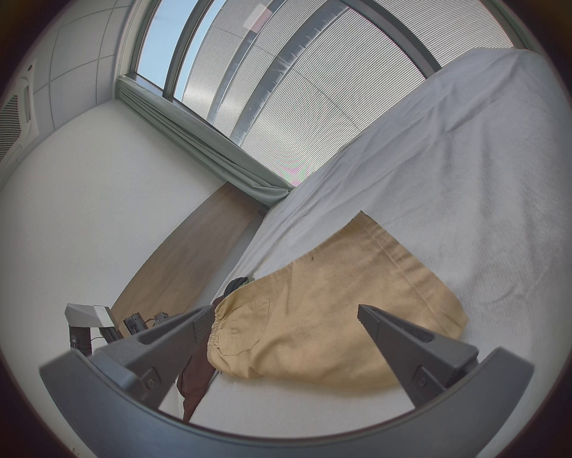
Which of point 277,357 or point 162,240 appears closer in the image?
point 277,357

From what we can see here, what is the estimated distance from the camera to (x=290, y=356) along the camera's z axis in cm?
15.7

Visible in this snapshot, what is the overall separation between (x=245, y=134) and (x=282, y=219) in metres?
0.84

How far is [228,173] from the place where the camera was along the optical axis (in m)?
1.20

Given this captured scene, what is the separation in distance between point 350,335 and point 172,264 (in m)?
1.03

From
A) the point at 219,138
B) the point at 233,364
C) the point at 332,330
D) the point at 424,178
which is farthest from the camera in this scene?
the point at 219,138

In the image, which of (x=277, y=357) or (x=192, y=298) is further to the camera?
(x=192, y=298)

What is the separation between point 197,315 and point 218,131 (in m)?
1.48

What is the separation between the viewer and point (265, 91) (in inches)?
33.73

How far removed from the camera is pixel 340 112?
2.680 feet

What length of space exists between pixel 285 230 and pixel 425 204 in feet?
1.56

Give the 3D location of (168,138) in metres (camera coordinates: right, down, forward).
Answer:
(-1.144, -0.888, 1.157)

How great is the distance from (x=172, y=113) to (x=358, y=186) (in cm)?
155.1

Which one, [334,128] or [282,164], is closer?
[334,128]

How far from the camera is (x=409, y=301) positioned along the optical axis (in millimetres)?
109

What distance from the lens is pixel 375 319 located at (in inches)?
2.60

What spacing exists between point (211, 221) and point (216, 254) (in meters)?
0.26

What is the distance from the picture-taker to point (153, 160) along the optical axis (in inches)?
39.16

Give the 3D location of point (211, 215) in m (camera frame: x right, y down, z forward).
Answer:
(-0.565, -0.102, 1.113)

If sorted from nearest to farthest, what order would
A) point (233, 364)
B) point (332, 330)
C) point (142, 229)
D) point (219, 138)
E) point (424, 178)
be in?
point (332, 330) < point (424, 178) < point (233, 364) < point (142, 229) < point (219, 138)

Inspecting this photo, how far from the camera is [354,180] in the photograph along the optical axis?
0.41 metres

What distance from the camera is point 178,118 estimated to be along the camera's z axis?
3.171 ft

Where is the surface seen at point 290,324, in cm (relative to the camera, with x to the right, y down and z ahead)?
(0.9, 14.2, 20.8)
